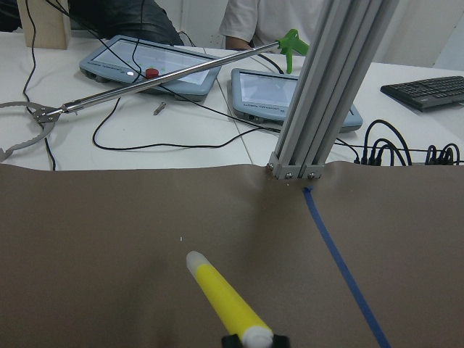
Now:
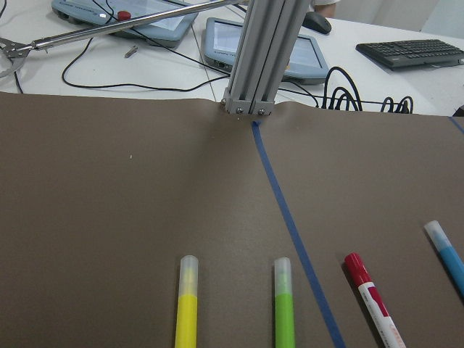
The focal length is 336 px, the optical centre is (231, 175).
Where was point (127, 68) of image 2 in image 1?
[157, 126]
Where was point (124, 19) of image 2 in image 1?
[152, 76]
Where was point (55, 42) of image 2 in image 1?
[85, 104]
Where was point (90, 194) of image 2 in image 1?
[142, 291]
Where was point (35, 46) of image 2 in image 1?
[66, 109]
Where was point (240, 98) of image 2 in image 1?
[290, 163]
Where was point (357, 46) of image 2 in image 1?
[382, 87]
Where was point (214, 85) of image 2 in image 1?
[246, 139]
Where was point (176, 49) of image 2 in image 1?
[203, 103]
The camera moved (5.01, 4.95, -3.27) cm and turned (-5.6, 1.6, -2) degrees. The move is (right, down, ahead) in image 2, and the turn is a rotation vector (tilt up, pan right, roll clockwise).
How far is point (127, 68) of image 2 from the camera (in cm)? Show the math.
Same point in image 1: (157, 126)
Lens distortion: small
With the camera's turn undone = (157, 126) rotated by (5.6, -1.6, 2) degrees = (148, 89)
Disparity in x = 148 − 127 = 21 px
Pixels from centre = 148 − 231 = -83 px
Depth = (focal length × move right − pixels from centre × move ahead) ÷ disparity = (336 × 5.01 − (-83) × (-3.27)) ÷ 21 = (1683.36 − 271.41) ÷ 21 = 1411.95 ÷ 21 = 67.2 cm
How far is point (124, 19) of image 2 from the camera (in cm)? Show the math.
Same point in image 1: (152, 76)
Lens distortion: small
With the camera's turn undone = (152, 76) rotated by (5.6, -1.6, 2) degrees = (143, 35)
Disparity in x = 143 − 124 = 19 px
Pixels from centre = 143 − 231 = -88 px
Depth = (focal length × move right − pixels from centre × move ahead) ÷ disparity = (336 × 5.01 − (-88) × (-3.27)) ÷ 19 = (1683.36 − 287.76) ÷ 19 = 1395.6 ÷ 19 = 73.5 cm
